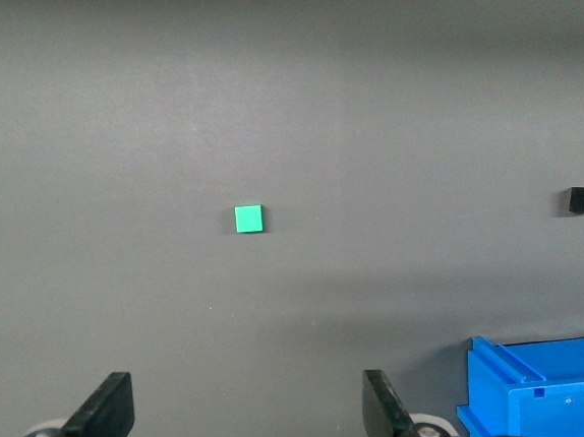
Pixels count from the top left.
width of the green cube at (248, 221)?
Approx. 0.038m.
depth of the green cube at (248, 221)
Approx. 0.566m.
